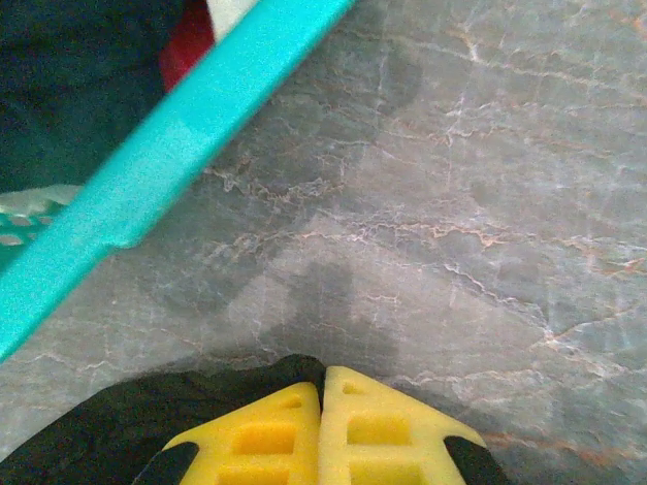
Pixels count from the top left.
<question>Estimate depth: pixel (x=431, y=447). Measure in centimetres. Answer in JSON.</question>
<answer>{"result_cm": 6.2}</answer>
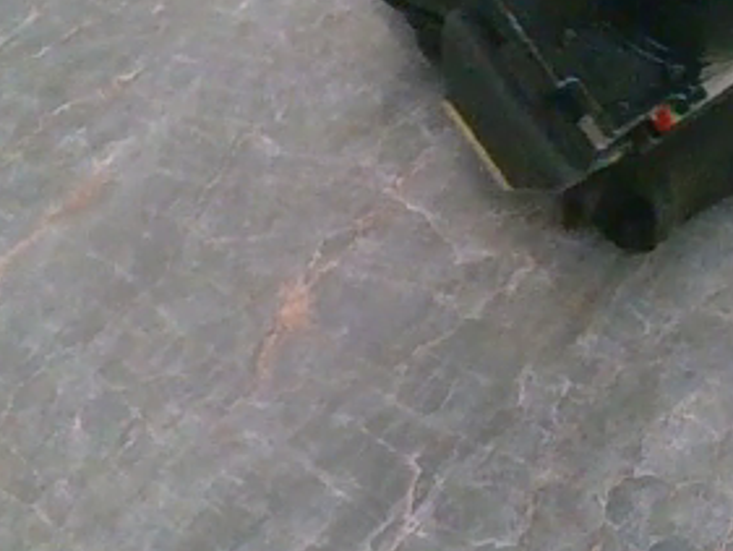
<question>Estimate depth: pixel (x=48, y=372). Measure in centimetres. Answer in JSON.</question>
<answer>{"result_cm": 34.9}</answer>
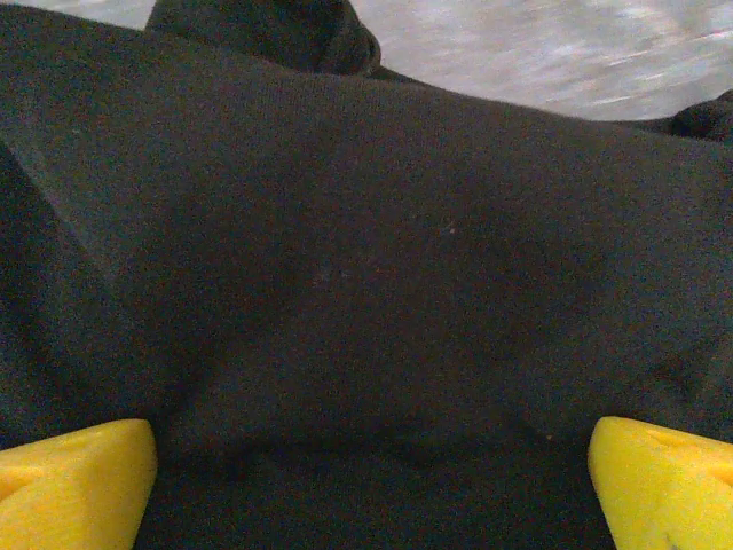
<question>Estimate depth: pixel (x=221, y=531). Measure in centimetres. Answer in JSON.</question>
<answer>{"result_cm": 8.8}</answer>
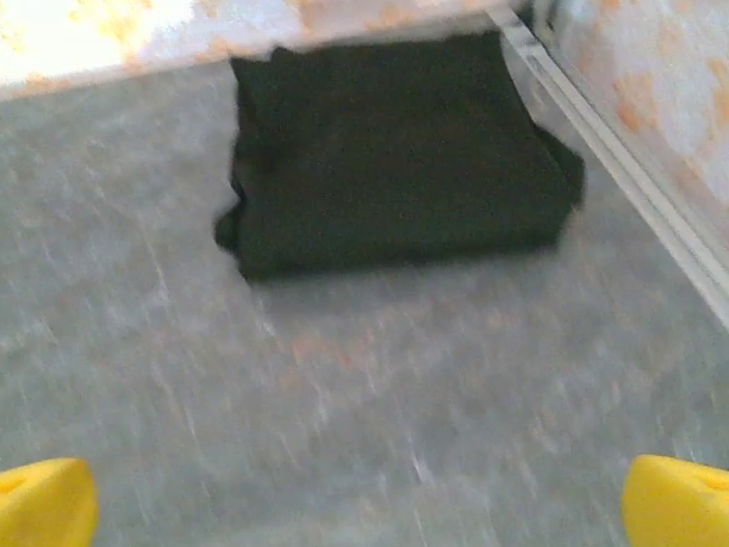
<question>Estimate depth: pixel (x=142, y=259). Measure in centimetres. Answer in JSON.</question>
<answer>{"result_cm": 30.5}</answer>
